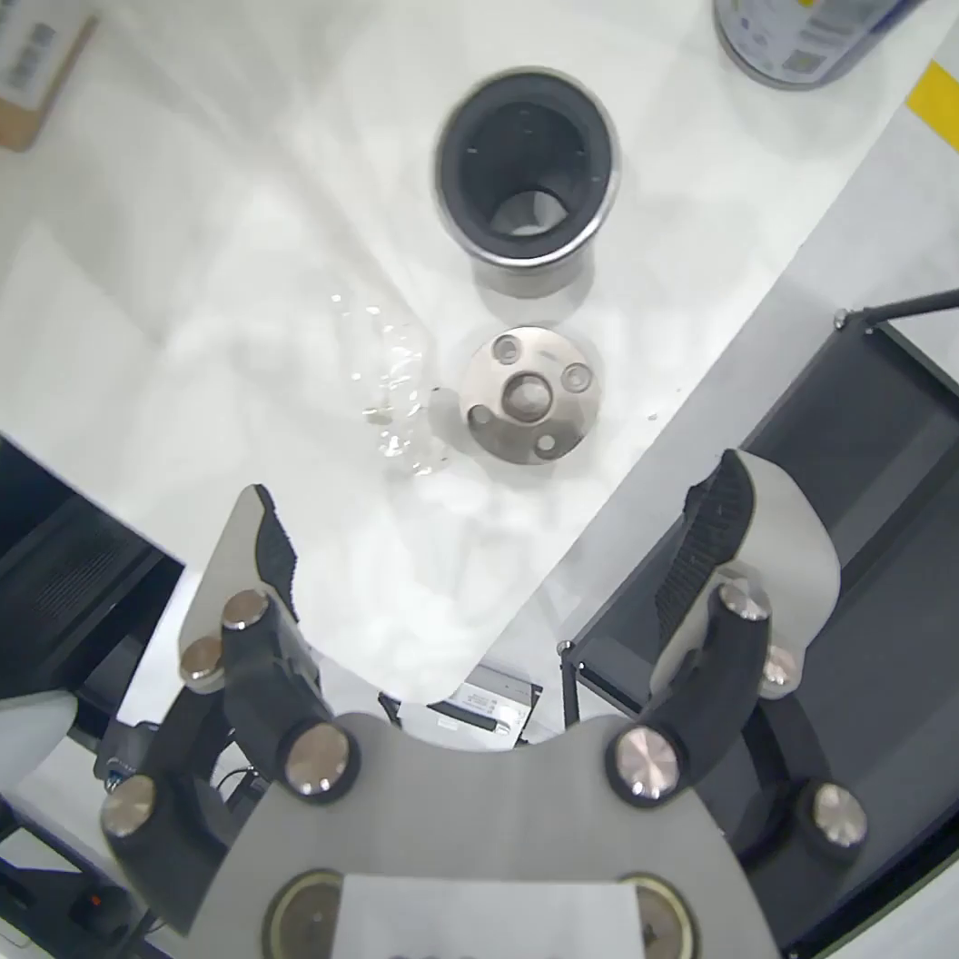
width (the metal disc) (inches) = 2
more distant of the white tabletop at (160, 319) / the metal disc = white tabletop
